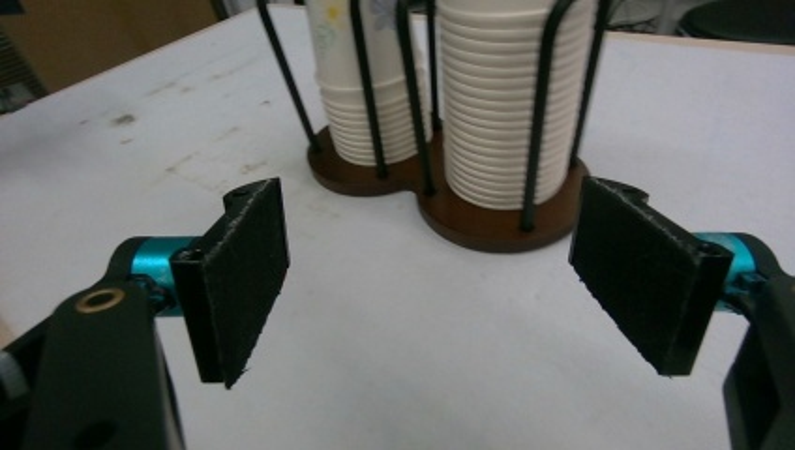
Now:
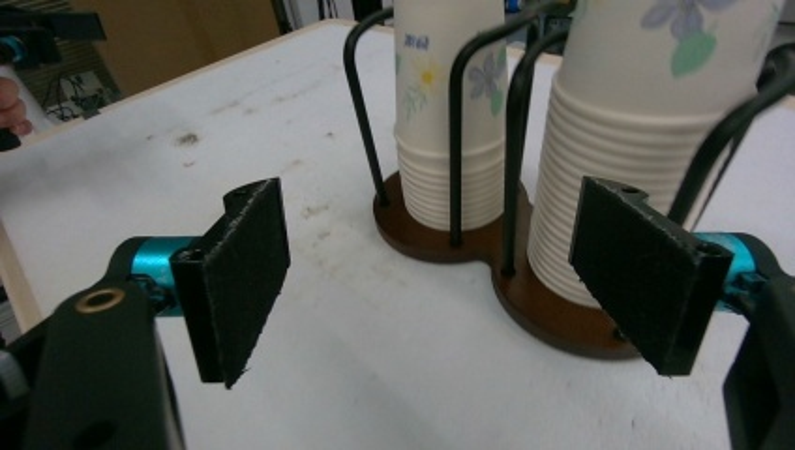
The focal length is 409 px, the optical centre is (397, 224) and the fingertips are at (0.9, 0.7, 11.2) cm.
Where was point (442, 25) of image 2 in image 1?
out of view
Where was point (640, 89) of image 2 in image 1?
out of view
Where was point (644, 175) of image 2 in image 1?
[515, 68]
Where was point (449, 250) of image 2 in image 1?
[377, 183]
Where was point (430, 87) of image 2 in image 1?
[336, 22]
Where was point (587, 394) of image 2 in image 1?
[499, 280]
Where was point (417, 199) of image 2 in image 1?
[343, 138]
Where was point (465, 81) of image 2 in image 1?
[366, 12]
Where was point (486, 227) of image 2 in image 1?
[409, 159]
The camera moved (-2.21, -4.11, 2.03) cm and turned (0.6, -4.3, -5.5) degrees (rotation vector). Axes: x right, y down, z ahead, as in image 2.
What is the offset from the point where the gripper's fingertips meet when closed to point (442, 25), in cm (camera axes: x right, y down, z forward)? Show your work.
Same point in image 1: out of view, so can't triangulate
Depth by eye ≈ 18.6 cm
Right of the camera = (x - centre x) × depth / focal length = (442 - 397) × 18.6 / 409 = 2.0 cm
Down from the camera = (y - centre y) × depth / focal length = (25 - 224) × 18.6 / 409 = -9.0 cm
Offset = (right, down, depth) - fingertips = (2.0, -9.0, 18.6) - (0.9, 0.7, 11.2) = (1.1, -9.7, 7.4) cm
Would the fingertips close on that exact spot? no
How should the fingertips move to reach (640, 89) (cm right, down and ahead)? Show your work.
Same point in image 1: out of view, so can't triangulate
Depth by eye ≈ 13.8 cm
Right of the camera = (x - centre x) × depth / focal length = (640 - 397) × 13.8 / 409 = 8.2 cm
Down from the camera = (y - centre y) × depth / focal length = (89 - 224) × 13.8 / 409 = -4.6 cm
Offset = (right, down, depth) - fingertips = (8.2, -4.6, 13.8) - (0.9, 0.7, 11.2) = (7.3, -5.3, 2.6) cm
Would the fingertips close on that exact spot? no
